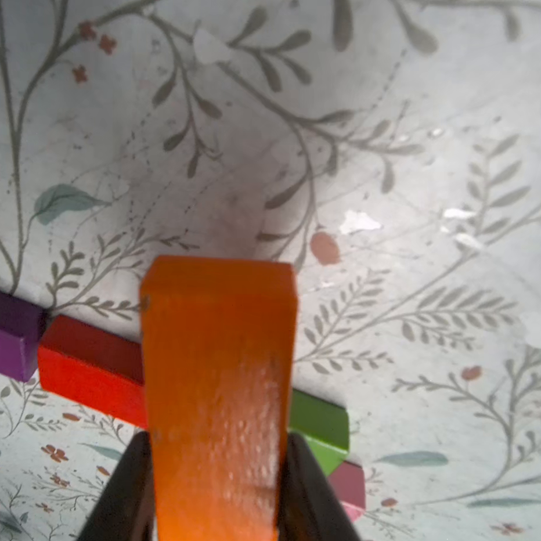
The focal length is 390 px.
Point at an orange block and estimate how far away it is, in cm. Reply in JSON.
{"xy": [217, 307], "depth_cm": 6.9}
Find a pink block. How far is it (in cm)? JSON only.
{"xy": [349, 483], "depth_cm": 15.9}
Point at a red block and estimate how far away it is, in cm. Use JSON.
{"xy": [89, 365], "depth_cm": 14.3}
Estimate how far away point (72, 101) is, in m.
0.101
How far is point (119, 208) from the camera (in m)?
0.117
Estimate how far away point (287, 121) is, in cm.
9.1
